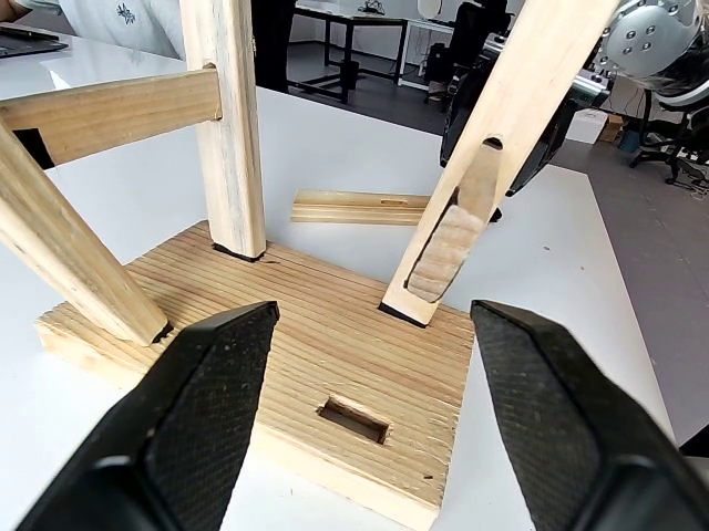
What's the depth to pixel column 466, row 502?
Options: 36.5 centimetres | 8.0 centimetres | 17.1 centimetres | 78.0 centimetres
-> 17.1 centimetres
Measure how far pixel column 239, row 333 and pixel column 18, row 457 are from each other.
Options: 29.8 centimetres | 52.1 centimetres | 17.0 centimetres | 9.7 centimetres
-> 17.0 centimetres
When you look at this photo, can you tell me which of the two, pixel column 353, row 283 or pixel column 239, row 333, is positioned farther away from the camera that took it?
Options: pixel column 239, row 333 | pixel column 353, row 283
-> pixel column 353, row 283
